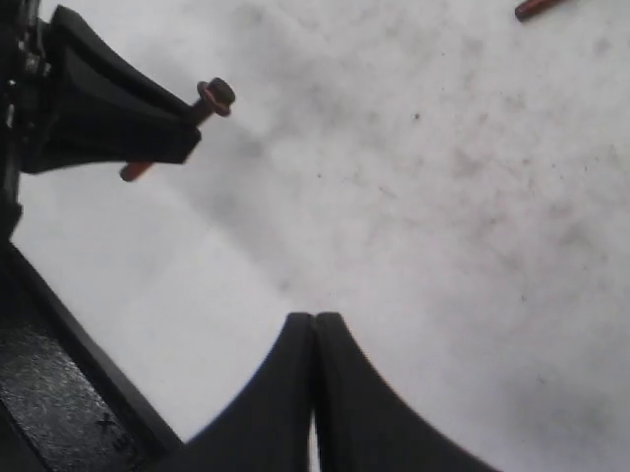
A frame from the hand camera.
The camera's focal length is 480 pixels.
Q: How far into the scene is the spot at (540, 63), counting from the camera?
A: Around 278 millimetres
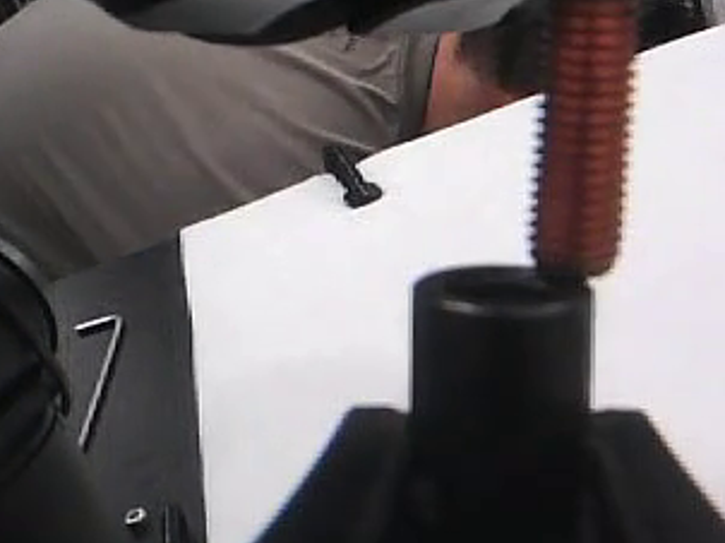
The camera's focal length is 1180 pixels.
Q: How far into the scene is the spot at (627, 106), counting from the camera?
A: Around 111 millimetres
